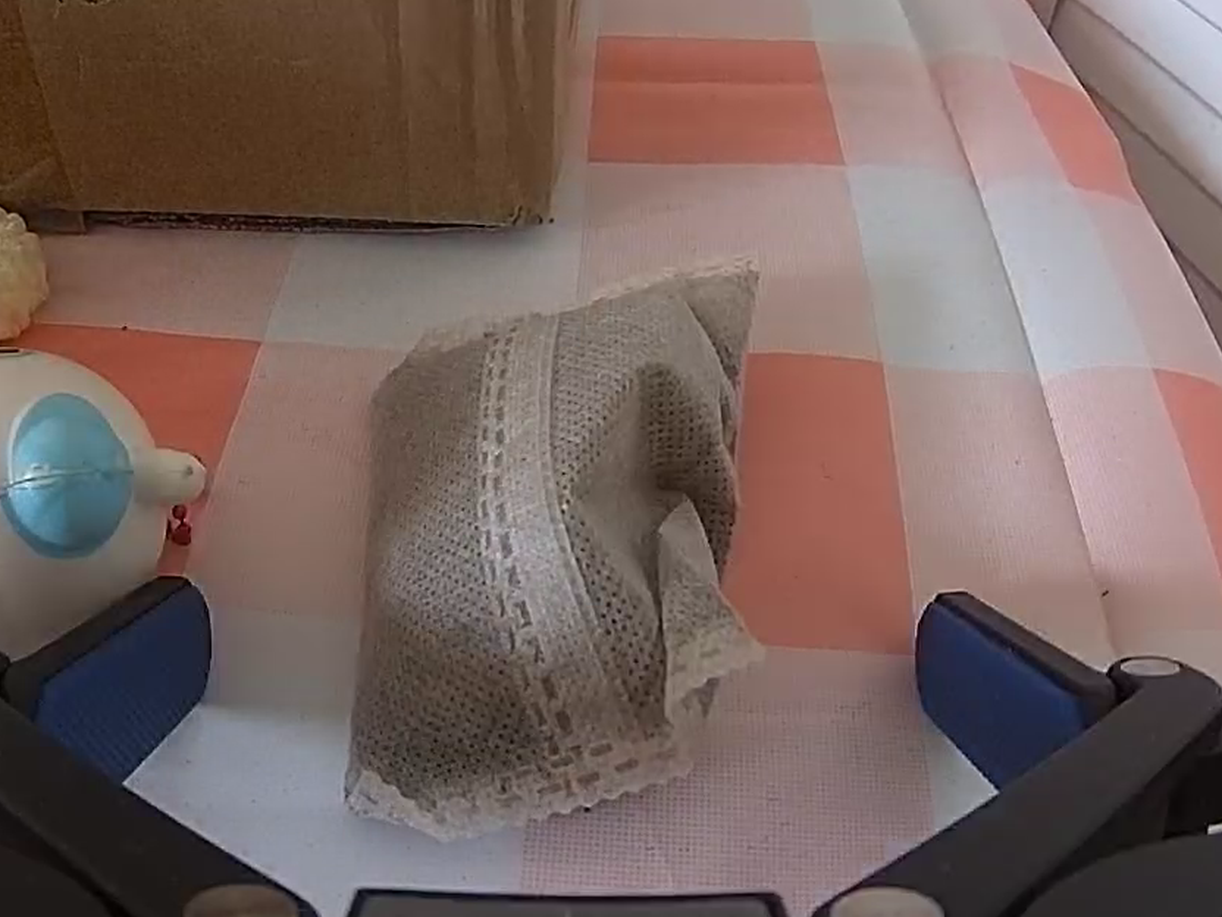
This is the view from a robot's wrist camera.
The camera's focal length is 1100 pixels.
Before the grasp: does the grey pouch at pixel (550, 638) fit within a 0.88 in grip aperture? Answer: no
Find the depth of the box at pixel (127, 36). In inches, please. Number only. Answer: 6.9
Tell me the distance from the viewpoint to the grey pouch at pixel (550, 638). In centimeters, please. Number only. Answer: 12.6
